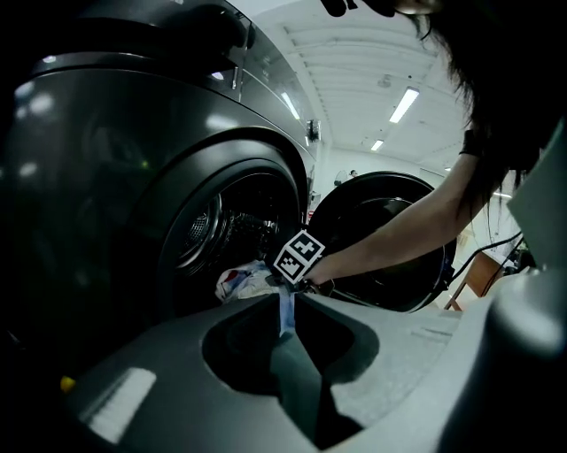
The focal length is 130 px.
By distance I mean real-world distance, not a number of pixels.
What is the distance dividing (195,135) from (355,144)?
6.421m

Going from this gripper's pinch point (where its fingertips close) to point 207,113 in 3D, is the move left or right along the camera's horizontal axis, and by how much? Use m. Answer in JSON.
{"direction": "left", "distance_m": 0.069}

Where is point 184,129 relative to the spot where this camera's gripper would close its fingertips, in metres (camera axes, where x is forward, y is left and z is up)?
(-0.042, 0.079, 0.124)

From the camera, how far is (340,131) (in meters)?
3.752

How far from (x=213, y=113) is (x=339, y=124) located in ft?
15.596

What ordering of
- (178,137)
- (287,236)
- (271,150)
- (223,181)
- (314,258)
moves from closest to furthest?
(178,137) → (223,181) → (271,150) → (314,258) → (287,236)

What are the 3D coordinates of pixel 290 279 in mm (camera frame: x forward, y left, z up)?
(270, -9, -105)

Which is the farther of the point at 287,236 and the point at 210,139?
the point at 287,236

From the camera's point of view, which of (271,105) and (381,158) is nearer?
(271,105)

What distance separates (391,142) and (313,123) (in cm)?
533.9

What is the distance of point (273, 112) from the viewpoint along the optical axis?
14.1cm

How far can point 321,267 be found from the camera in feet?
0.876

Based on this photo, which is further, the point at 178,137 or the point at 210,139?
the point at 210,139

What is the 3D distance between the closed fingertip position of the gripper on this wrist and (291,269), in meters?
0.152

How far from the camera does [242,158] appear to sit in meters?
0.132

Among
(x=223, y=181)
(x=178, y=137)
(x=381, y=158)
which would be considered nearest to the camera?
(x=178, y=137)

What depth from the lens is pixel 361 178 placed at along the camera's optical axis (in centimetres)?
30.2

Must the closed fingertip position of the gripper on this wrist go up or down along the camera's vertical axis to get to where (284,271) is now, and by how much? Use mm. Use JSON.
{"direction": "down", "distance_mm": 35}

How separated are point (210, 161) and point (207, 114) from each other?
1.54 inches

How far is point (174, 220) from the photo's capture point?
87 mm

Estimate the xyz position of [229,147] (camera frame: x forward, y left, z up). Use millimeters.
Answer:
(111, 55, 79)

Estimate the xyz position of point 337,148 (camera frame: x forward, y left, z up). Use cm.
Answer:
(500.8, -219.1, 347.8)

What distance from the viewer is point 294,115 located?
0.641 feet

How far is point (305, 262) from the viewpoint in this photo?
23.6cm

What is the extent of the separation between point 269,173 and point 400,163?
6709mm

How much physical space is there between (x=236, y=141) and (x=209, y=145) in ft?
0.110

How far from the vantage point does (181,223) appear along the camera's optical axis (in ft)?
0.308
